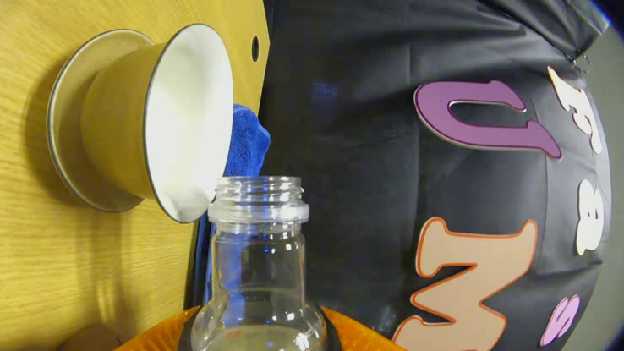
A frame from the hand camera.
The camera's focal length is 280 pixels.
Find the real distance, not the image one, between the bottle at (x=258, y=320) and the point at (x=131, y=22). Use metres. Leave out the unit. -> 0.240
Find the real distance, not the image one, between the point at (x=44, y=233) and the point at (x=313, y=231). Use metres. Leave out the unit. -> 0.522
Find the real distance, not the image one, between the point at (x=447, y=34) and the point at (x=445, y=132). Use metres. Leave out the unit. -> 0.415
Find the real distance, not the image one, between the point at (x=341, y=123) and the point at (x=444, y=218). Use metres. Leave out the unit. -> 0.346
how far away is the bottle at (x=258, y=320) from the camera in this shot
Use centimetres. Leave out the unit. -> 8.9
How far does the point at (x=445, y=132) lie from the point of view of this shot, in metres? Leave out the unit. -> 0.553
